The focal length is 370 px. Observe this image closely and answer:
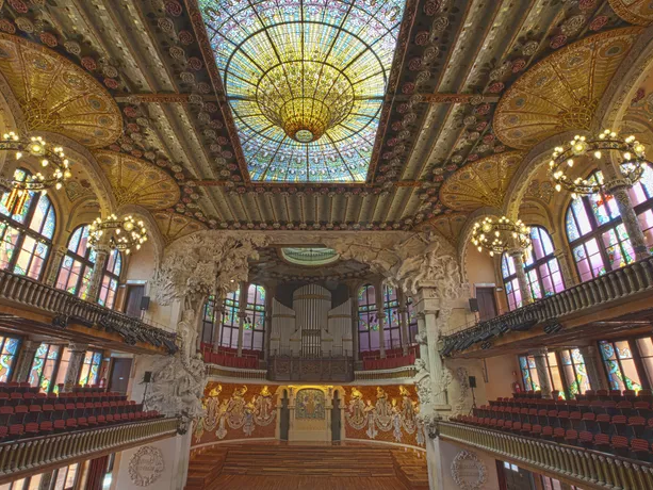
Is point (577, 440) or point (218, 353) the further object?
point (218, 353)

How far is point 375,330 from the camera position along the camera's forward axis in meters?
25.8

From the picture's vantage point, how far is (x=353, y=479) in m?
17.5

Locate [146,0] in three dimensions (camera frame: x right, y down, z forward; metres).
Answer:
(-3.90, -5.27, 7.79)

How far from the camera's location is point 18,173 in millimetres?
13386

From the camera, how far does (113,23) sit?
810 centimetres

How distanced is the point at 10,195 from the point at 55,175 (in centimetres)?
316

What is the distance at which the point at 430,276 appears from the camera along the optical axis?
18065mm

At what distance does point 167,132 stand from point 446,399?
15.5 metres

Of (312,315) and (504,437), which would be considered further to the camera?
(312,315)

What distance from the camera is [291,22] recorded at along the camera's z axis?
9057mm

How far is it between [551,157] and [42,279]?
19.0 meters

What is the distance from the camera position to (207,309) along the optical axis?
80.4 feet

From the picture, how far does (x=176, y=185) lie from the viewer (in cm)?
1491

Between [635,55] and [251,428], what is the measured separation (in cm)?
2511

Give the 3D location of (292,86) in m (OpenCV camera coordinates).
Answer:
(-0.95, -4.32, 10.03)

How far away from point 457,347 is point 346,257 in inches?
268

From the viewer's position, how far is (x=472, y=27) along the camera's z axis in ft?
28.2

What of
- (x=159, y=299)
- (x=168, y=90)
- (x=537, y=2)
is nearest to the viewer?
(x=537, y=2)

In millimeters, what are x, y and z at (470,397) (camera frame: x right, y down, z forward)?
(6337, 6777, 16603)

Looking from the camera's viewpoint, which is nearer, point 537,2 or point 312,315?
point 537,2

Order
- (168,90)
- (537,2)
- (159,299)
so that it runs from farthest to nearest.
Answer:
1. (159,299)
2. (168,90)
3. (537,2)

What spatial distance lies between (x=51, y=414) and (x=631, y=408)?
48.2 ft
